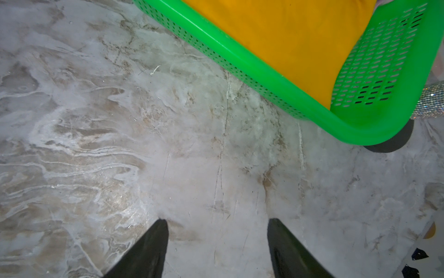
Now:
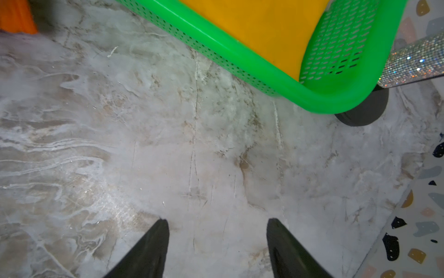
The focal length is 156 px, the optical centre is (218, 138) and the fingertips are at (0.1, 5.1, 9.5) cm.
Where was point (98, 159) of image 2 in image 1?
[134, 167]
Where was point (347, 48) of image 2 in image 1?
[377, 81]
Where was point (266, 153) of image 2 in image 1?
[288, 173]
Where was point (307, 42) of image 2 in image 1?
[338, 71]
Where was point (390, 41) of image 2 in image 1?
[423, 78]
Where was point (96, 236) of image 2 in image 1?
[126, 239]
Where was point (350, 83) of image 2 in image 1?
[381, 116]
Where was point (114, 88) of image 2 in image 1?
[154, 102]
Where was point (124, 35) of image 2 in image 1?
[166, 56]
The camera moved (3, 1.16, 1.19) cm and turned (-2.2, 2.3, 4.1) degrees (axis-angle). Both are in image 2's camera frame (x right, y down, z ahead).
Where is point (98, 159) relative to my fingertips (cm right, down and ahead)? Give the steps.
In image 1: (134, 167)
Lens distortion: small
Without the rotation = (134, 167) rotated by (2.2, -2.3, -4.1) degrees = (129, 168)
Parallax in x = 129 − 98 = 31 px
Pixels from centre = 129 − 218 = -89 px
Depth = (focal length × move right − pixels from centre × move ahead) / parallax = (156 × 3 − (-89) × 1.19) / 31 = (468 − (-105.91)) / 31 = 573.91 / 31 = 18.5 cm
Right of the camera ≈ -14.4 cm
Down from the camera ≈ 2.3 cm
From the fingertips = (right, down, depth) − fingertips = (-14.4, 2.3, 18.5) − (0.1, 5.1, 9.5) = (-14.5, -2.8, 9.0) cm
Is that point where the fingertips would close? no
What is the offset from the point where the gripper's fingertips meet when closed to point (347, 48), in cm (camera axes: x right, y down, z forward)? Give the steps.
In image 1: (377, 81)
Lens distortion: small, but non-square pixels can throw off triangulation
Depth ≈ 18.0 cm
Right of the camera ≈ 14.9 cm
Down from the camera ≈ -9.6 cm
From the fingertips = (right, down, depth) − fingertips = (14.9, -9.6, 18.0) − (0.1, 5.1, 9.5) = (14.8, -14.7, 8.5) cm
Is that point where the fingertips would close? no
